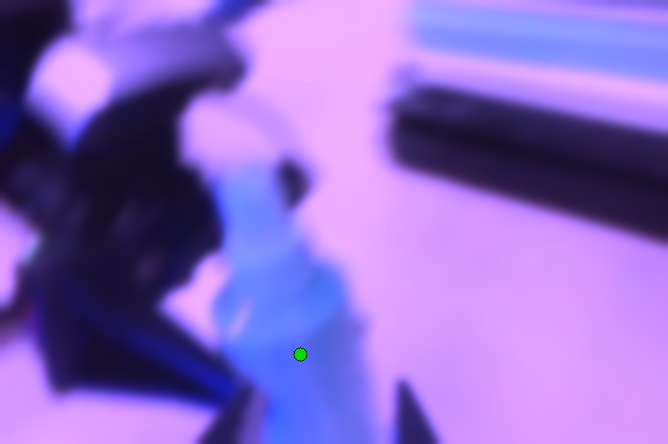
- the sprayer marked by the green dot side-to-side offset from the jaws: 2.4 centimetres to the left
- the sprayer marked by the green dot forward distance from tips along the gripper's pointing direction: 9.0 centimetres
